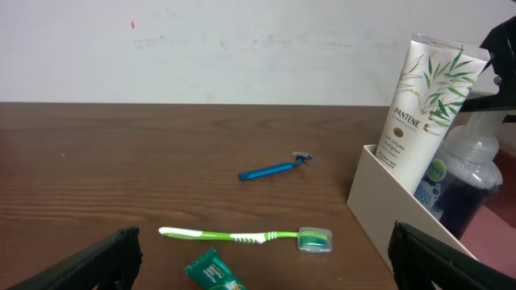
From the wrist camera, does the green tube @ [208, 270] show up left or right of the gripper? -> Left, I think.
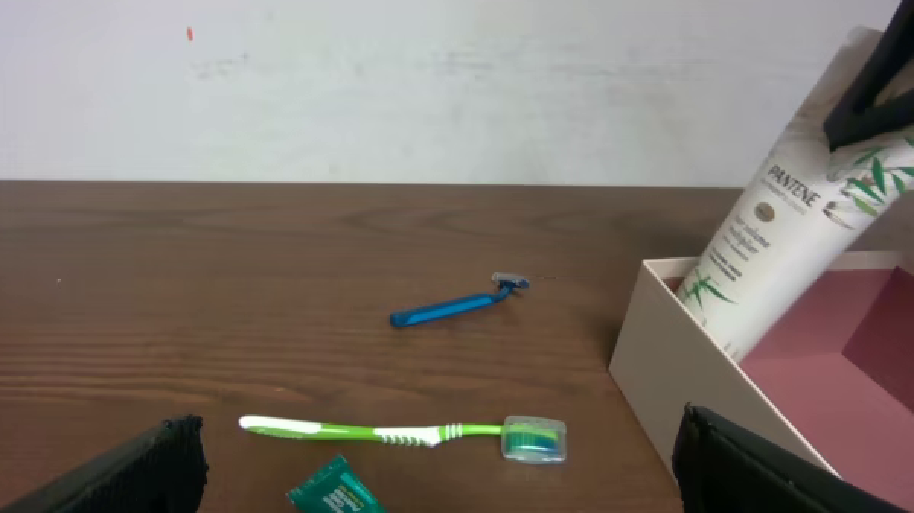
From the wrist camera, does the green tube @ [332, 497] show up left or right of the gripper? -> Left, I think.
